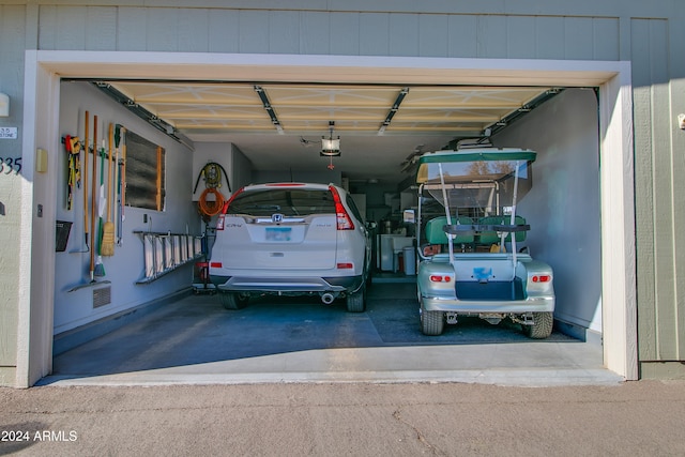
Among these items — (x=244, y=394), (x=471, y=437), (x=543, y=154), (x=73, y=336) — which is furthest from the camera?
(x=543, y=154)

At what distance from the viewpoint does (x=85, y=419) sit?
2709 mm

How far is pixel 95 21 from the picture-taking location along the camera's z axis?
132 inches

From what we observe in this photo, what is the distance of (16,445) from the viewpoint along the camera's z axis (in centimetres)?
239

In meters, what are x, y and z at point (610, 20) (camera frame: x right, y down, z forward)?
(2.25, -1.74, 3.51)

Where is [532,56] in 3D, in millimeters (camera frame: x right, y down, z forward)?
(1570, -1424, 3465)

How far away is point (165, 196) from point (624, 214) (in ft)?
20.0

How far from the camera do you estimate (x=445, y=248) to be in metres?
5.52

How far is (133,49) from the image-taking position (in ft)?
10.9

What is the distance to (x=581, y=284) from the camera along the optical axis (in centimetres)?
454

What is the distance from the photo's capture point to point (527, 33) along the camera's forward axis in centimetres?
348

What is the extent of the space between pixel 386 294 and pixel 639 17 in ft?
17.5

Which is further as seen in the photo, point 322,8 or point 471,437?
point 322,8

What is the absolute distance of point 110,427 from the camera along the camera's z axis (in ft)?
8.53

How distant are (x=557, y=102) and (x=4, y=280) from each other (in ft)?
19.1

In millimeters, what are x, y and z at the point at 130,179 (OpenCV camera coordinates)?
(-2789, -646, 5504)

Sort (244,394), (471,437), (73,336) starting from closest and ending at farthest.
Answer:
(471,437), (244,394), (73,336)

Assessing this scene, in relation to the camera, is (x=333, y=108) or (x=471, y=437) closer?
(x=471, y=437)

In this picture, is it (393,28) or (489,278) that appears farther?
(489,278)

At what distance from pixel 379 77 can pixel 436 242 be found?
2177mm

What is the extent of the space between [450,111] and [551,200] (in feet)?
5.92

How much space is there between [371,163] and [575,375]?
735cm

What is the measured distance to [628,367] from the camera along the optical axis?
3.36m
